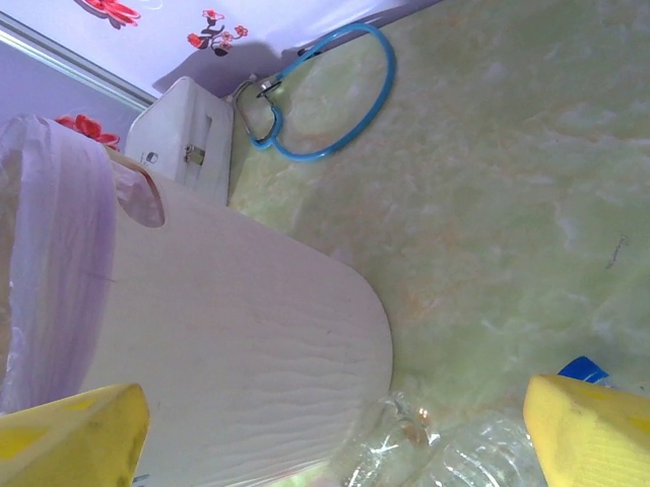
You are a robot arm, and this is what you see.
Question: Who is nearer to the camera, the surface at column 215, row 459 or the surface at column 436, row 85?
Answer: The surface at column 215, row 459.

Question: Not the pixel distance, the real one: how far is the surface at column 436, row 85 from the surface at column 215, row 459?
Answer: 15.9 inches.

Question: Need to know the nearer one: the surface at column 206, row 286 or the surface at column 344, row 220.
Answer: The surface at column 206, row 286.

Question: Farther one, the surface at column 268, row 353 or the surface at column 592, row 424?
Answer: The surface at column 268, row 353.

